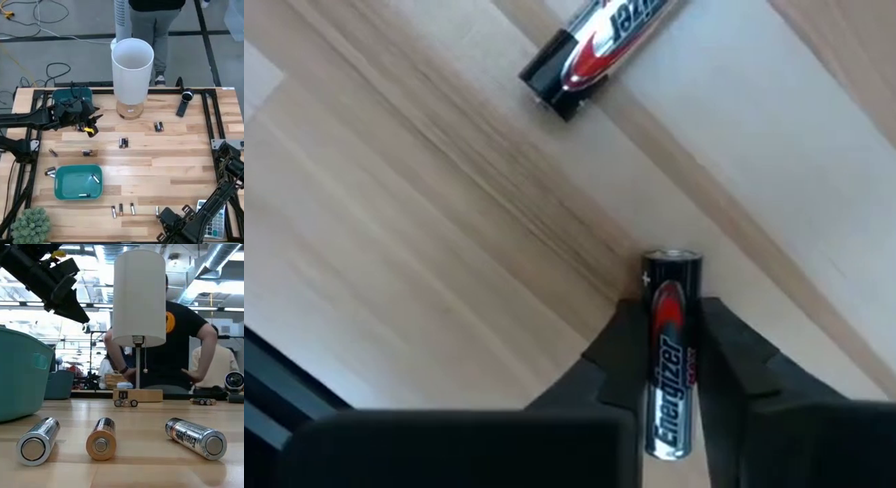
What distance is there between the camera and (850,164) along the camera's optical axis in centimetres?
9.4

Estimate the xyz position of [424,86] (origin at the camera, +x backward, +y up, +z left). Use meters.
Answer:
(-0.095, 0.033, 0.030)

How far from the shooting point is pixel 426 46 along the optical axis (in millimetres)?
94

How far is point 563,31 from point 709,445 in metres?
0.083

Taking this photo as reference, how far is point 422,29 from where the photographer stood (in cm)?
9.3

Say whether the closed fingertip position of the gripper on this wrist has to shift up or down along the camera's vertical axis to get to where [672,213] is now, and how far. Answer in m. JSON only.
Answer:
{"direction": "up", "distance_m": 0.026}

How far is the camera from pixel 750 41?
0.091 meters

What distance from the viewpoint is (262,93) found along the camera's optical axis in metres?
0.097

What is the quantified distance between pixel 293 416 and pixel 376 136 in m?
0.069

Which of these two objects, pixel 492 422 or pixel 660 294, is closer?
pixel 492 422

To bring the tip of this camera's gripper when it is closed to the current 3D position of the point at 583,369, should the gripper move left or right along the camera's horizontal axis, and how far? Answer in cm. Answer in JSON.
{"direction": "left", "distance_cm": 2.0}

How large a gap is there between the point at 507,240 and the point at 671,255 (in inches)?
1.44

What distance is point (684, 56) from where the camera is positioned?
0.302ft

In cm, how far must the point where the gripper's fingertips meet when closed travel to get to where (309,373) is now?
8.3

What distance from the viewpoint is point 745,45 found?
0.091 m

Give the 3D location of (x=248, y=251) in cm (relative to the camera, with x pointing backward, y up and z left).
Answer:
(-10.3, -0.2, 7.0)

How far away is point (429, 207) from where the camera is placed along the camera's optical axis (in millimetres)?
100

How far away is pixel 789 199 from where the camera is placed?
9.6 cm

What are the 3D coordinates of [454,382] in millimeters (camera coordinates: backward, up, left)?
(-107, -33, 27)

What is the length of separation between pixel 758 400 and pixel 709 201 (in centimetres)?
5.1

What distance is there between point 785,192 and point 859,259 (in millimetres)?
25

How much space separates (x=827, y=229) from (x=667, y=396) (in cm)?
5.4

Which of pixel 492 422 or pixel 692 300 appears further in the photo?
pixel 692 300

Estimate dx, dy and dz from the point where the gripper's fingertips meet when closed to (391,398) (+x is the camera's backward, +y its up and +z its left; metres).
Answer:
(0.000, -0.017, 0.064)

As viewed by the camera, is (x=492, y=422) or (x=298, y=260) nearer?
(x=492, y=422)
